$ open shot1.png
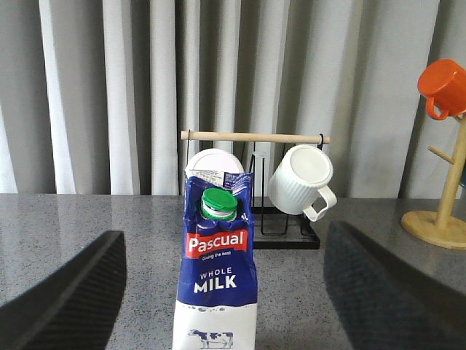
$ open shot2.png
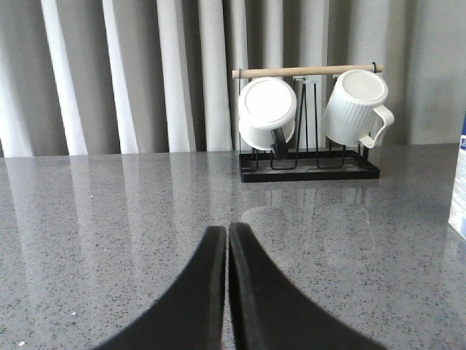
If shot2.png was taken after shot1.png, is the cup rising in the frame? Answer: Yes
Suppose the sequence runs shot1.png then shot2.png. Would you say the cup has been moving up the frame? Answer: Yes
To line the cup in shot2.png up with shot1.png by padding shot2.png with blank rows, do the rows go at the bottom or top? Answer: Top
